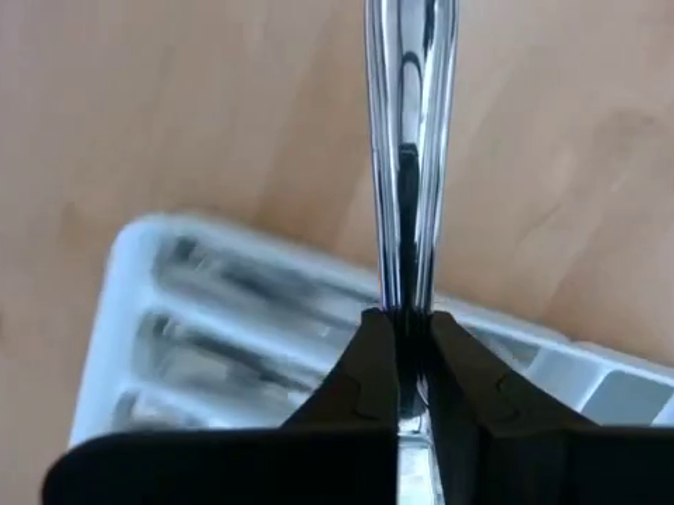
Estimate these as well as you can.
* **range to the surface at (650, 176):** 9.9 inches.
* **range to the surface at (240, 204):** 9.6 inches.
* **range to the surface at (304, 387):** 10.8 inches.
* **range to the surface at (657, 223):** 10.3 inches.
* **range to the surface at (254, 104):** 8.9 inches.
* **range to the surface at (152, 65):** 8.5 inches.
